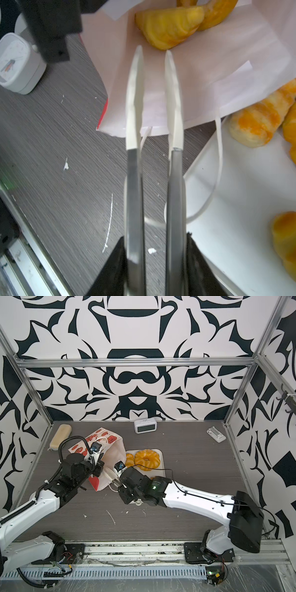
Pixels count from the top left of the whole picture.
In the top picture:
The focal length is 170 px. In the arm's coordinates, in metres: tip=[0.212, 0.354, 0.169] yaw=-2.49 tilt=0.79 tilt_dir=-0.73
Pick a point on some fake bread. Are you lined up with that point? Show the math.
Fake bread: pixel (168, 25)
Spot straight below the gripper: (173, 221)
Error right in the picture: about 0.010 m, ignoring height (the point only appears left of the landing spot because of the viewpoint)
Error up in the picture: about 0.213 m
Picture right, in the arm's axes = (cos(yaw), sin(yaw)) = (cos(-2.49), sin(-2.49)) = (-0.795, -0.606)
Picture up, in the arm's axes = (-sin(yaw), cos(yaw)) = (0.606, -0.795)
Move = error right * picture right + error up * picture up = 0.010 * (-0.795, -0.606) + 0.213 * (0.606, -0.795) = (0.121, -0.175) m
Goal = tip + move = (0.212, 0.354) + (0.121, -0.175) = (0.333, 0.179) m
Distance to move = sqrt(0.121^2 + (-0.175)^2) = 0.213 m
Lined up (within 0.02 m)? 0.213 >= 0.02, so no
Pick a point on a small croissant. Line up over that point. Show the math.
Small croissant: pixel (263, 115)
Spot straight below the gripper: (173, 221)
Error right in the picture: about 0.123 m
Error up in the picture: about 0.121 m
Picture right, in the arm's axes = (cos(yaw), sin(yaw)) = (cos(-2.49), sin(-2.49)) = (-0.795, -0.606)
Picture up, in the arm's axes = (-sin(yaw), cos(yaw)) = (0.606, -0.795)
Move = error right * picture right + error up * picture up = 0.123 * (-0.795, -0.606) + 0.121 * (0.606, -0.795) = (-0.024, -0.171) m
Goal = tip + move = (0.212, 0.354) + (-0.024, -0.171) = (0.188, 0.183) m
Distance to move = sqrt((-0.024)^2 + (-0.171)^2) = 0.173 m
Lined up already (within 0.02 m)? 0.173 >= 0.02, so no
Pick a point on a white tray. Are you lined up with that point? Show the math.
White tray: pixel (250, 200)
Spot straight below the gripper: (173, 221)
Error right in the picture: about 0.108 m
Error up in the picture: about 0.026 m
Picture right, in the arm's axes = (cos(yaw), sin(yaw)) = (cos(-2.49), sin(-2.49)) = (-0.795, -0.606)
Picture up, in the arm's axes = (-sin(yaw), cos(yaw)) = (0.606, -0.795)
Move = error right * picture right + error up * picture up = 0.108 * (-0.795, -0.606) + 0.026 * (0.606, -0.795) = (-0.070, -0.086) m
Goal = tip + move = (0.212, 0.354) + (-0.070, -0.086) = (0.142, 0.268) m
Distance to move = sqrt((-0.070)^2 + (-0.086)^2) = 0.111 m
Lined up (within 0.02 m)? 0.111 >= 0.02, so no
